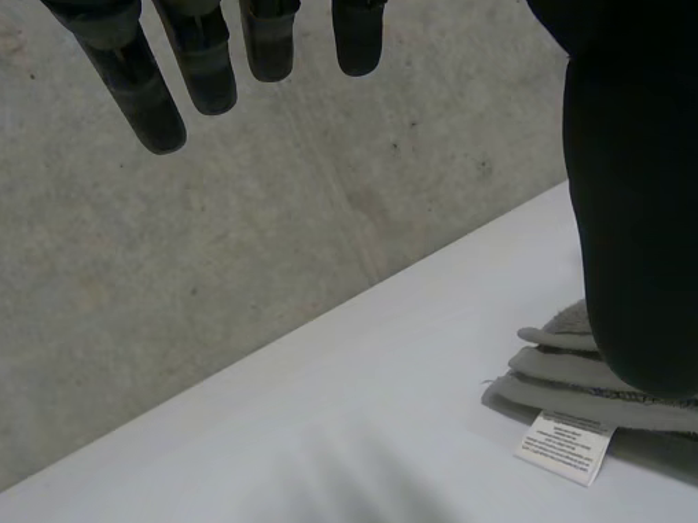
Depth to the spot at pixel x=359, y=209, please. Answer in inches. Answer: 27.5 inches
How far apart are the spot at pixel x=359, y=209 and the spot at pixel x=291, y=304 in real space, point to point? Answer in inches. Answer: 5.8 inches
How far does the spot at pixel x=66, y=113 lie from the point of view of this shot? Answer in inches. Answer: 23.3 inches
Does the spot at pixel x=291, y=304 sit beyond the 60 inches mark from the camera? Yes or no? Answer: No
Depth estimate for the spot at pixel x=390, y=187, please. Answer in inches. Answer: 28.0 inches
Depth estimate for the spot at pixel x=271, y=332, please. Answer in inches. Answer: 26.5 inches
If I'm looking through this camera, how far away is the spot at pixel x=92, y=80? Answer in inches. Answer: 23.5 inches
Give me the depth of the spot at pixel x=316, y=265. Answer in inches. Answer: 27.0 inches
